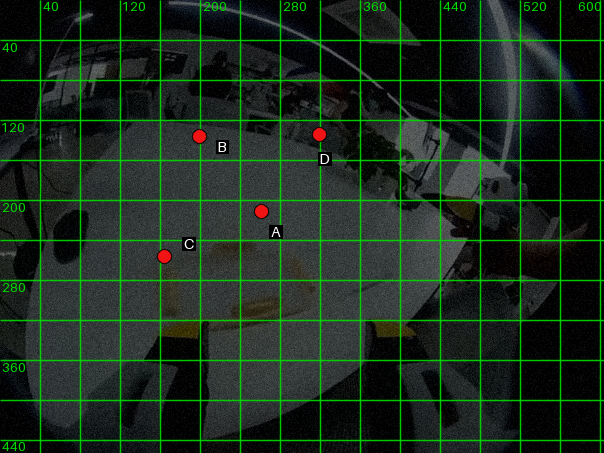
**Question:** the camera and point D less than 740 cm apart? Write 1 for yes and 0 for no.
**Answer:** 1

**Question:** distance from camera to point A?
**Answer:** Roughly 40.8 cm from the viewpoint.

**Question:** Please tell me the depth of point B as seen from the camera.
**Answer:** 72.6 cm.

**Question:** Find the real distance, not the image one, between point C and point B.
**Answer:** Close to 70.3 cm.

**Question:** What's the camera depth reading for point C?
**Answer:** Roughly 22.8 cm from the viewpoint.

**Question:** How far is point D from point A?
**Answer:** Around 326.9 cm, point to point.

